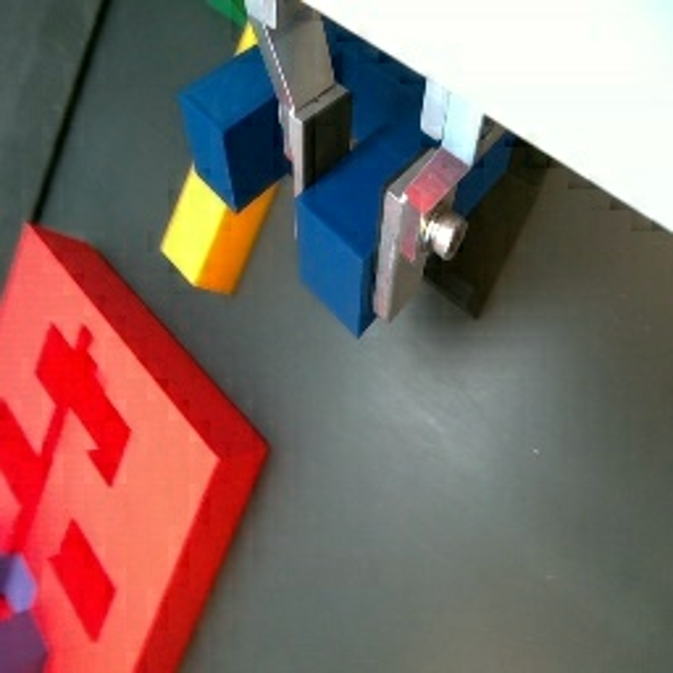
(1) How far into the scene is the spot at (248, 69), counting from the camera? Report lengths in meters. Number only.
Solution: 0.189
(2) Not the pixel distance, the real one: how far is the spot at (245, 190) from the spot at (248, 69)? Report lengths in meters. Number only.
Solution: 0.042
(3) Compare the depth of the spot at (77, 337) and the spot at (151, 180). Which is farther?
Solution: spot at (151, 180)
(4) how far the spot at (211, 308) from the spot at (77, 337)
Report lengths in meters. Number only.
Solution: 0.091
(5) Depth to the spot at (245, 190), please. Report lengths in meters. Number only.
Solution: 0.191
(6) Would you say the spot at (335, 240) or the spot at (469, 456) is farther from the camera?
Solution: spot at (469, 456)
